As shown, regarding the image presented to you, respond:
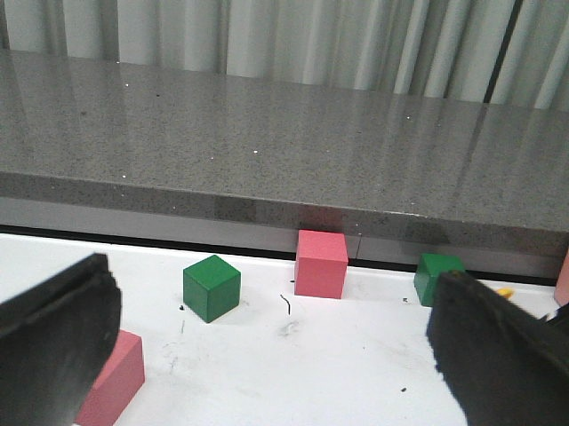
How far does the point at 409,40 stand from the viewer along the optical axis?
107.3cm

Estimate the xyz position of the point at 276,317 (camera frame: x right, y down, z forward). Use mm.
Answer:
(-11, 145, 510)

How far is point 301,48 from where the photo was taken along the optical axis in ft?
3.588

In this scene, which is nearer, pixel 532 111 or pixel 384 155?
pixel 384 155

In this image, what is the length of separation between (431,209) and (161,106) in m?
0.540

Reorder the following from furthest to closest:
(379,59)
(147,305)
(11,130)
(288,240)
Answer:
(379,59) > (11,130) > (288,240) > (147,305)

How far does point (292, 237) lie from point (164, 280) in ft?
0.570

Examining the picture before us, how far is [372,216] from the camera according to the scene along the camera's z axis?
0.568 metres

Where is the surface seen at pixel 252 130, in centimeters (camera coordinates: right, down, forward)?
(-5.9, -11.3, 78.0)

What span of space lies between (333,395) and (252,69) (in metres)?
0.877

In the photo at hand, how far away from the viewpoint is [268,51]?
1.123 m

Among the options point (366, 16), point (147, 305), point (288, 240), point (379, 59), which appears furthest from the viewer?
point (379, 59)

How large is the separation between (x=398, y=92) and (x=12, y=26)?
3.209 ft

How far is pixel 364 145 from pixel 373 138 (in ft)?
0.157

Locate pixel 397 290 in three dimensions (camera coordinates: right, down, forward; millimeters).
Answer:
(148, 128, 573)

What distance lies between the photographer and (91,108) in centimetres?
79.4

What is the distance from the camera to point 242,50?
1.093 meters

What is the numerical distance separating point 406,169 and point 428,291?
0.724ft

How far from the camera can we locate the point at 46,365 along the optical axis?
0.074 meters

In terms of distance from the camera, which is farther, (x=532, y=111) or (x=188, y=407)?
(x=532, y=111)

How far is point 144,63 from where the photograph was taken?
112.9 centimetres

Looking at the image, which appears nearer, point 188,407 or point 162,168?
point 188,407

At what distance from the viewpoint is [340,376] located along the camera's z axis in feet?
1.459
